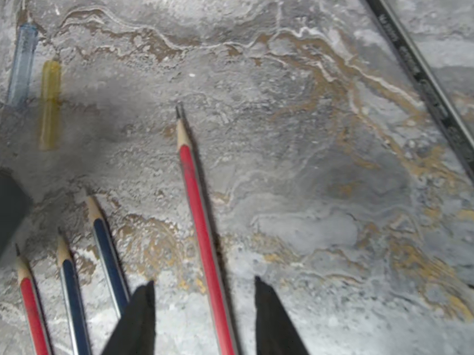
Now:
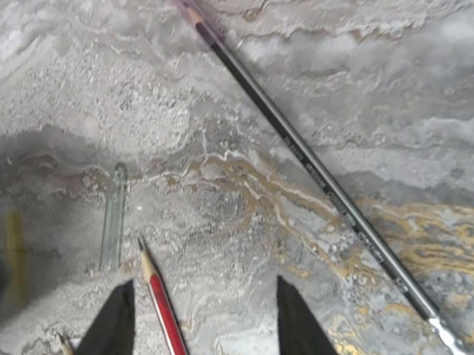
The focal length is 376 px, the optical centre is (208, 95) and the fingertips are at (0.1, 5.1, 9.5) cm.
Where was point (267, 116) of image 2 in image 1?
out of view
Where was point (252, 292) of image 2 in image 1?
[304, 176]
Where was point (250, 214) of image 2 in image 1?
[318, 97]
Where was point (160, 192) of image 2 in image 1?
[218, 61]
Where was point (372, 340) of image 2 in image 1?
[436, 244]
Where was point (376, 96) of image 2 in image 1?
out of view
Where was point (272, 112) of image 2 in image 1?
out of view
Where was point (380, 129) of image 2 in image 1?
out of view
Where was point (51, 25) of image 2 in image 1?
out of view
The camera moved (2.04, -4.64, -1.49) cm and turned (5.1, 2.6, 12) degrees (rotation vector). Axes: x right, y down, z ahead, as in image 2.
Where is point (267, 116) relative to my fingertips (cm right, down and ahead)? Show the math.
Match in image 1: out of view, so can't triangulate
Depth ≈ 17.3 cm
Right of the camera = (x - centre x) × depth / focal length = (267 - 208) × 17.3 / 376 = 2.7 cm
Down from the camera = (y - centre y) × depth / focal length = (116 - 95) × 17.3 / 376 = 1.0 cm
From the fingertips = (right, down, depth) - fingertips = (2.7, 1.0, 17.3) - (0.1, 5.1, 9.5) = (2.6, -4.1, 7.8) cm
Between the fingers? no
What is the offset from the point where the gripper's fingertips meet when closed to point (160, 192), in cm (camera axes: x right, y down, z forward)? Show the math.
Match in image 1: (218, 61)
Lens distortion: small, but non-square pixels can throw off triangulation
Depth ≈ 19.7 cm
Right of the camera ≈ -2.5 cm
Down from the camera ≈ 4.7 cm
From the fingertips = (right, down, depth) - fingertips = (-2.5, 4.7, 19.7) - (0.1, 5.1, 9.5) = (-2.6, -0.4, 10.2) cm
Between the fingers? no
